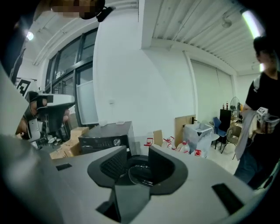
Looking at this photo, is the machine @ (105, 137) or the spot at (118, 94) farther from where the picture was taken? spot at (118, 94)
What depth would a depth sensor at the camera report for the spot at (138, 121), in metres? 1.36
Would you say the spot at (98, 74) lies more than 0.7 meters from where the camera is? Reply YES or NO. YES
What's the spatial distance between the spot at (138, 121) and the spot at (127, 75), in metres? 0.98
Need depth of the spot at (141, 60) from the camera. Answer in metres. 1.19
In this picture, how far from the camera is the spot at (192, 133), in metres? 1.06
